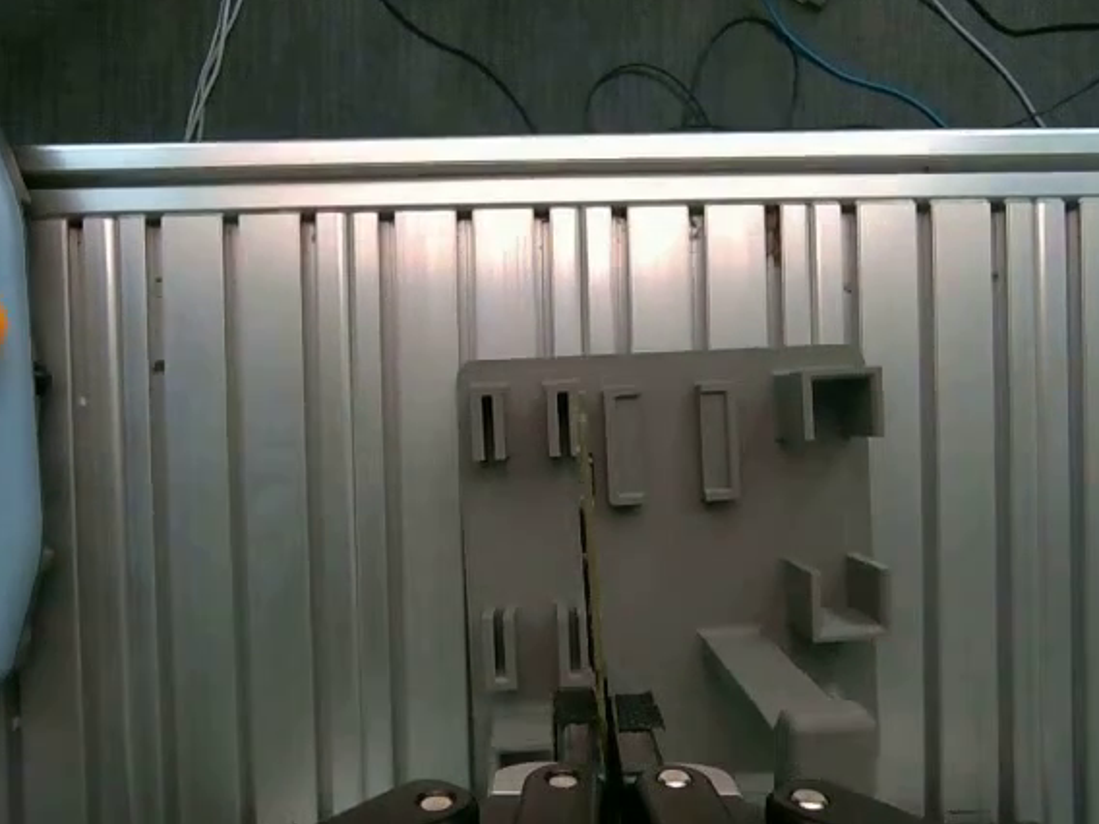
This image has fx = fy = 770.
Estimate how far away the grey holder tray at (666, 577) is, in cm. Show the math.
Real span ≈ 20.0 cm
Edges: (467, 579), (883, 567)
Span in the image = sqrt((883 - 467)^2 + (579 - 567)^2) = 416 px
Depth = focal length * real span / span in the image = 770 * 20.0 / 416 = 37.0 cm
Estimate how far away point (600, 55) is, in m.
1.223
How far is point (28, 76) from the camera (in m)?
1.221
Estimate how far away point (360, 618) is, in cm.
39.2
